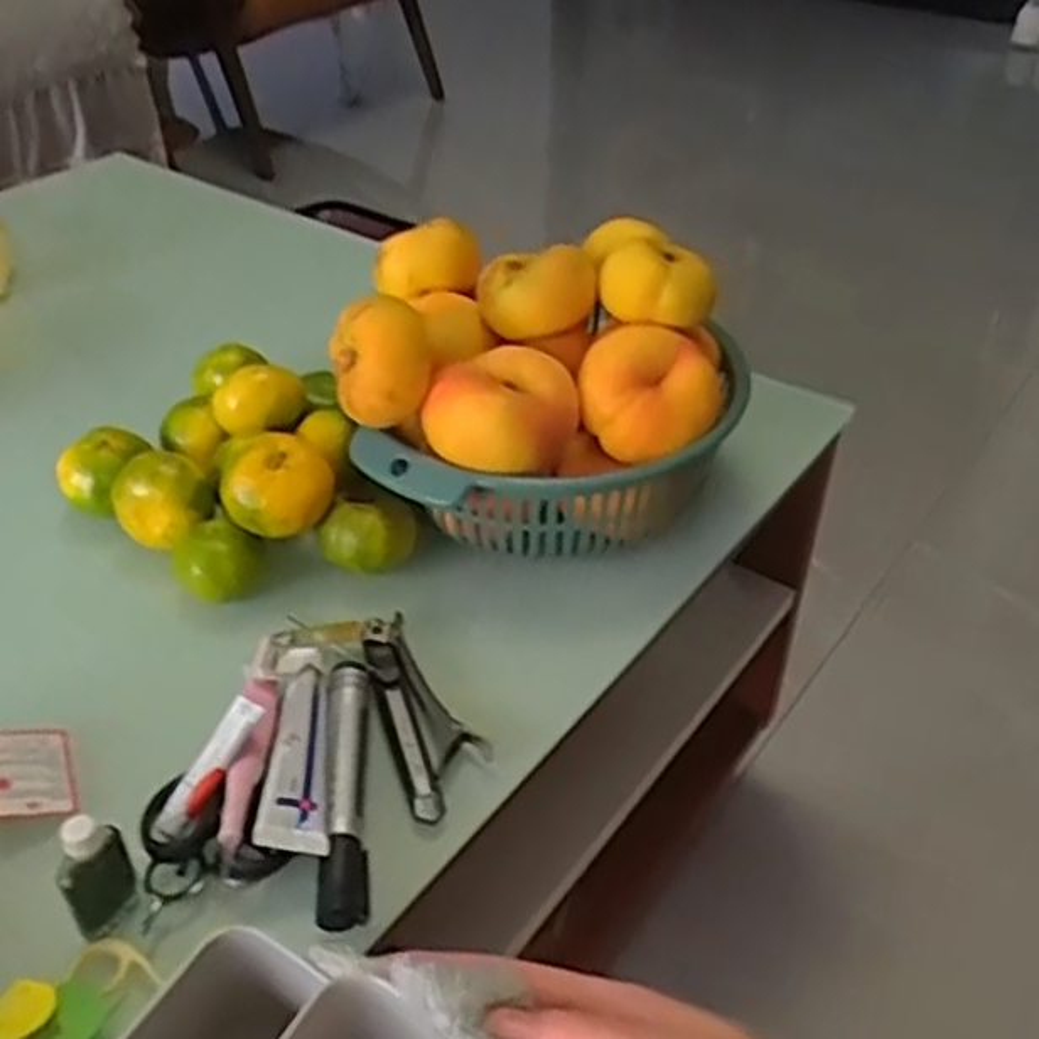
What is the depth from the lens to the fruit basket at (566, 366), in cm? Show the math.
Edge pixels: (331, 369), (750, 369)
True size parallel to the image plane ≈ 23.9 cm
Apparent size = 750 - 331 = 419 px
Focal length ≈ 1060 px
Depth = focal length × true size / apparent size = 1060 × 23.9 / 419 = 60.5 cm
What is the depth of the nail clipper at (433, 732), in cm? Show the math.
Edge pixels: (373, 619), (440, 822)
True size parallel to the image plane ≈ 10.1 cm
Apparent size = √((440 - 373)² + (822 - 619)²) = 214 px
Depth = focal length × true size / apparent size = 1060 × 10.1 / 214 = 50.0 cm
